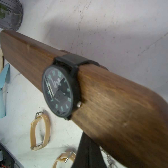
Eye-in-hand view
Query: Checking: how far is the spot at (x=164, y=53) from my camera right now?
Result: 10.6 centimeters or so.
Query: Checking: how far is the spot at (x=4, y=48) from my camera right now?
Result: 17.2 centimeters or so.
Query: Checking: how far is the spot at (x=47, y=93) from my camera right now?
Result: 8.6 centimeters or so.
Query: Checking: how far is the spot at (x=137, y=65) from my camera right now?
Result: 12.2 centimeters or so.
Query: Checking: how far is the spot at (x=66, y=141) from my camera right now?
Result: 19.7 centimeters or so.
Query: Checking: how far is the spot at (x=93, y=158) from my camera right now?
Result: 6.3 centimeters or so.
